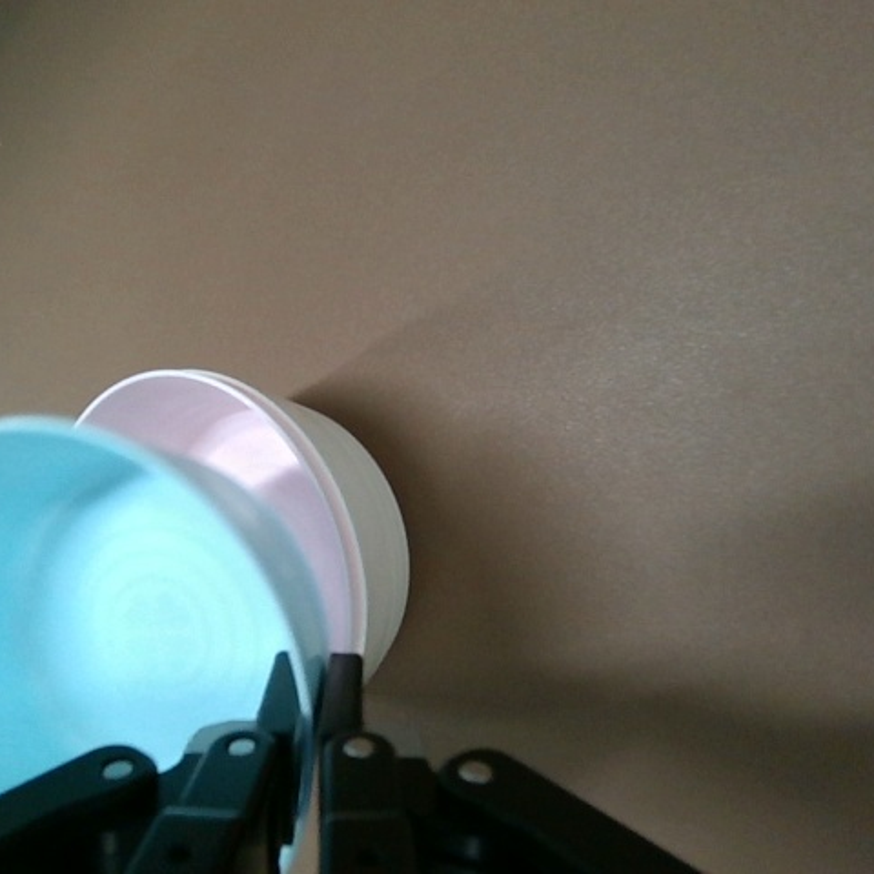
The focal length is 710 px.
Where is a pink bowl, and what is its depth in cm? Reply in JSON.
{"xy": [224, 448], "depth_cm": 24.3}
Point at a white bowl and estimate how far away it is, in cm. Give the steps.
Location: (374, 528)
Edge pixels: (151, 371), (407, 601)
Span in pixels = √((407 − 151)² + (601 − 371)²) = 344 px
True span ≈ 10.3 cm
Distance from the camera = focal length × true span / span in pixels = 710 × 10.3 / 344 = 21.3 cm
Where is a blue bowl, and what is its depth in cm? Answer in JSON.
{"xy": [53, 627], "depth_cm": 19.0}
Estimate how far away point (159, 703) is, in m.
0.187
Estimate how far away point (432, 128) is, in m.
0.212
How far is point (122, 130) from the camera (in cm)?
29.6
